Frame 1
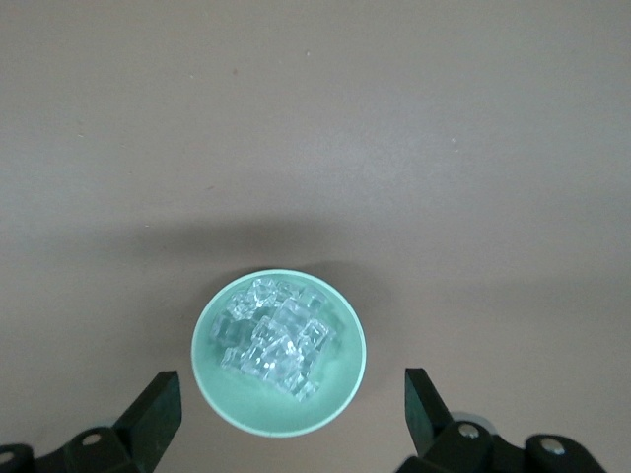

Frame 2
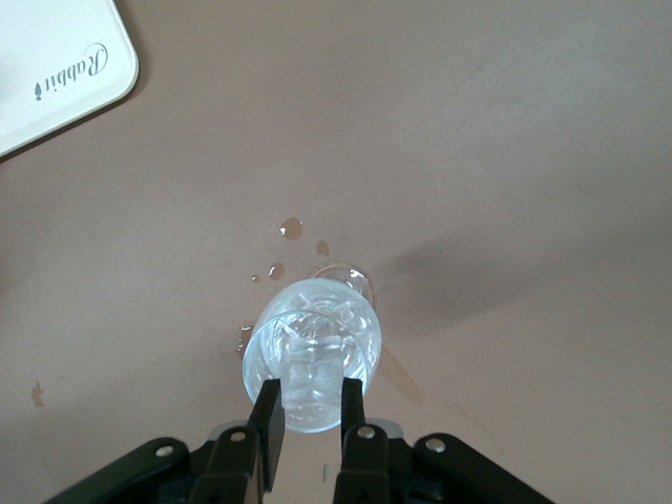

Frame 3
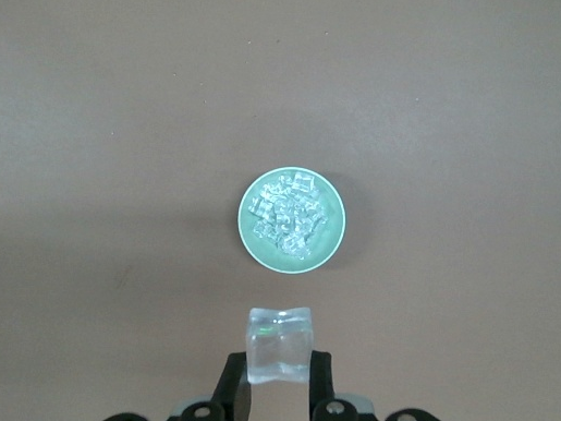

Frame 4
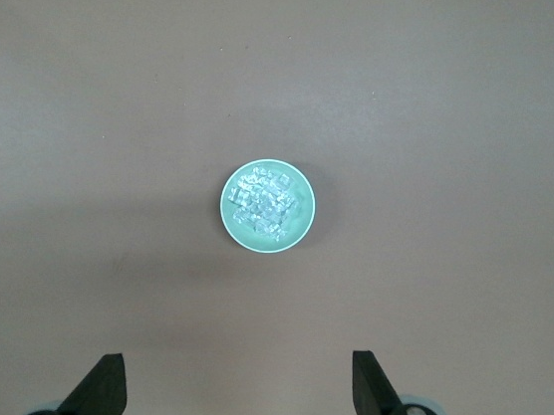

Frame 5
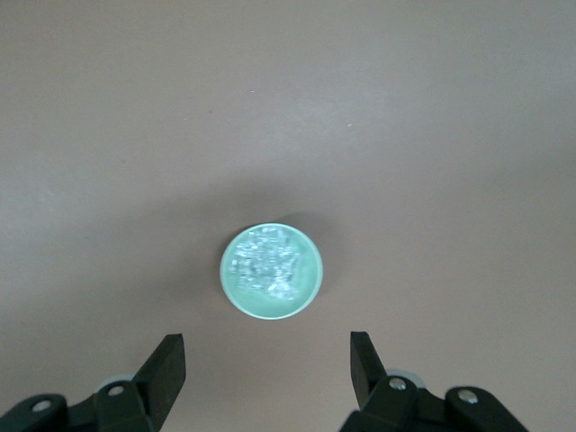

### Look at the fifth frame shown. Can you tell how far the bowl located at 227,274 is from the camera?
47.4cm

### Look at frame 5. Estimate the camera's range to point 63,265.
50.5cm

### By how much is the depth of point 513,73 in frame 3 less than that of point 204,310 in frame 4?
8.9cm

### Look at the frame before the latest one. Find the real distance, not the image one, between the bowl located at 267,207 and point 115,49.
32.6cm

